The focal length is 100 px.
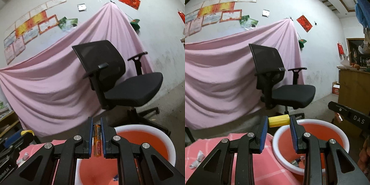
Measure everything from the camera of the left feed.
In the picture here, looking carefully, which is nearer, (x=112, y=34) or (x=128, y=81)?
(x=128, y=81)

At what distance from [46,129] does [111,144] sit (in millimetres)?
1148

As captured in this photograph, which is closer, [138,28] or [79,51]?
[79,51]

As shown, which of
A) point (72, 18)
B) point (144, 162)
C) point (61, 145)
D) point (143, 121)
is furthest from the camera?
point (72, 18)

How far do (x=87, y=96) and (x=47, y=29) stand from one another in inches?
38.88

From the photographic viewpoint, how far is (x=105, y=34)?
92.8 centimetres

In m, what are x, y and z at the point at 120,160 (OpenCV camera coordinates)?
(0.020, 0.049, 0.054)

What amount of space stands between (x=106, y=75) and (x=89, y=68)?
0.691ft

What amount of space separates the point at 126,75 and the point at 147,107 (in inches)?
20.44

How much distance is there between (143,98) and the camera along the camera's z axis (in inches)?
17.03

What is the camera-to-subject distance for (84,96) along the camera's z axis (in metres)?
1.019

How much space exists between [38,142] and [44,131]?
37.9 centimetres

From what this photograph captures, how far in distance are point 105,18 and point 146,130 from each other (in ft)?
3.953

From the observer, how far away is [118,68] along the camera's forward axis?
2.988 ft

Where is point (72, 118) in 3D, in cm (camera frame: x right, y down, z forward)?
(-21.9, 28.9, 102.1)

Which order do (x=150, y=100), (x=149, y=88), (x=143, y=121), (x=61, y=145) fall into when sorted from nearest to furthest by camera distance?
(x=61, y=145), (x=149, y=88), (x=143, y=121), (x=150, y=100)

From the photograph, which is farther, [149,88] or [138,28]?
[138,28]

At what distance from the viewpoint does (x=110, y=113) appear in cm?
113.0

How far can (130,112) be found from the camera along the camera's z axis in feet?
3.410

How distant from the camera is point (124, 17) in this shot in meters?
0.850

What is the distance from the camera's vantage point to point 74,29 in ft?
2.920

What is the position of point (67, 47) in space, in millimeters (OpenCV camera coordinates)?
(-281, -487, 934)

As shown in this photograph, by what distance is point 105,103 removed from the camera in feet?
2.032
